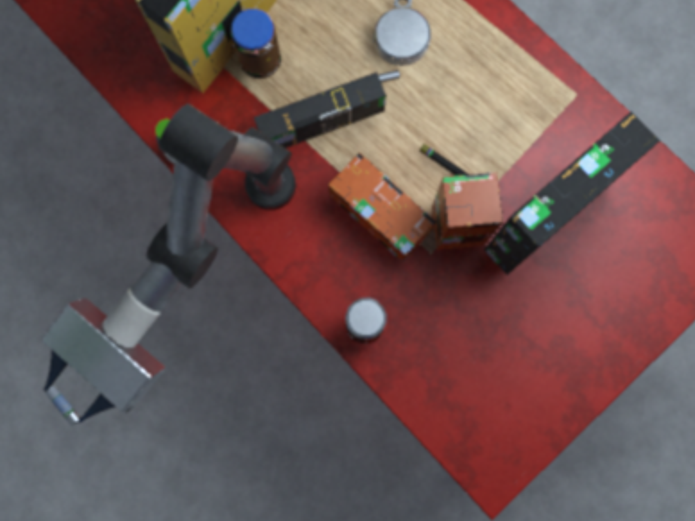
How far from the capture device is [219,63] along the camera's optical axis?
155.0 centimetres

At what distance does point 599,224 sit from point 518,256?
0.701 feet

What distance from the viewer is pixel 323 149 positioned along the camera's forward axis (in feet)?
5.119

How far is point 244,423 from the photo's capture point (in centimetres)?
214.8

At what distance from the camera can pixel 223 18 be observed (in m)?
1.437

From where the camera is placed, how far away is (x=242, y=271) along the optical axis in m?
2.191

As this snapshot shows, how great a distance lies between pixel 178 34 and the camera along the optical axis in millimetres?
1331

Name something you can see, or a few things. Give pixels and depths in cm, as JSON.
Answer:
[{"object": "box", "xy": [380, 206], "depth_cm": 146.9}, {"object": "jar", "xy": [257, 43], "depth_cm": 143.8}]

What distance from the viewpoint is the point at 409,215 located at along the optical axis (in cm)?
146.7

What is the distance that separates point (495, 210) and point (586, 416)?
0.352 meters

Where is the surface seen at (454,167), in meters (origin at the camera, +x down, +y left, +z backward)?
(-0.137, -0.156, -1.541)

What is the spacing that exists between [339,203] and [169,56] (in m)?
0.329

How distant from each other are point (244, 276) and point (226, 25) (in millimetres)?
811

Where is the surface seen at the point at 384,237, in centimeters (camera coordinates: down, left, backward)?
(-3.3, -5.1, -147.5)

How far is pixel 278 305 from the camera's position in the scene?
2181mm
